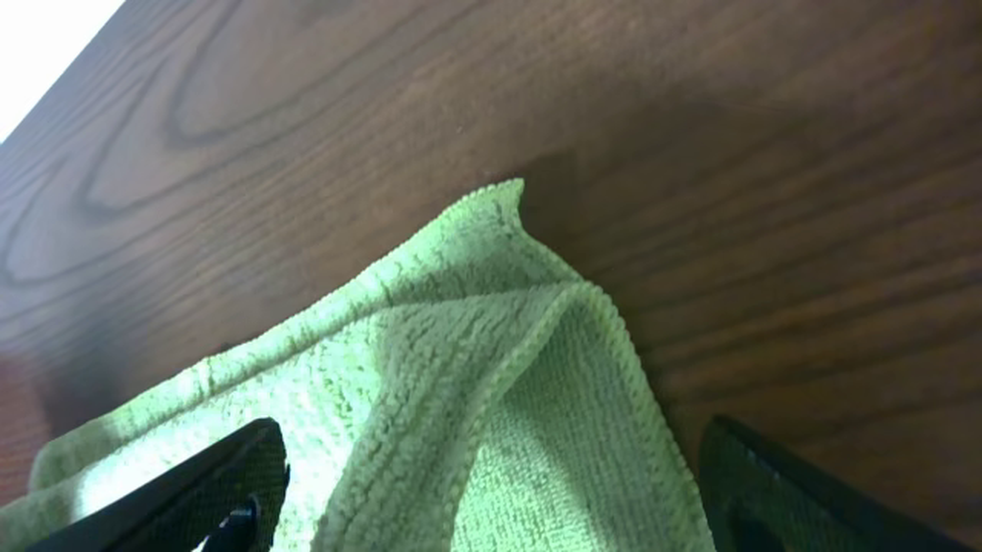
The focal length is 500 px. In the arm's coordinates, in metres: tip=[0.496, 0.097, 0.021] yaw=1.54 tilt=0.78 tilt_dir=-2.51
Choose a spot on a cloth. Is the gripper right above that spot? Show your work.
Cloth: at (448, 384)
Going straight down, the gripper lands at: (485, 456)
Error right in the image ≈ -0.007 m
Error up in the image ≈ 0.014 m
Image right, in the arm's axes = (cos(yaw), sin(yaw)) = (cos(1.54), sin(1.54)) = (0.031, 1.000)
Image up, in the arm's axes = (-sin(yaw), cos(yaw)) = (-1.000, 0.031)
Move = error right × image right + error up × image up = -0.007 × (0.031, 1.000) + 0.014 × (-1.000, 0.031) = (-0.014, -0.007) m
Goal = tip + move = (0.496, 0.097) + (-0.014, -0.007) = (0.482, 0.090) m
Length of the move = √((-0.014)² + (-0.007)²) = 0.016 m
Lined up (within 0.02 m)? 0.016 < 0.02, so yes
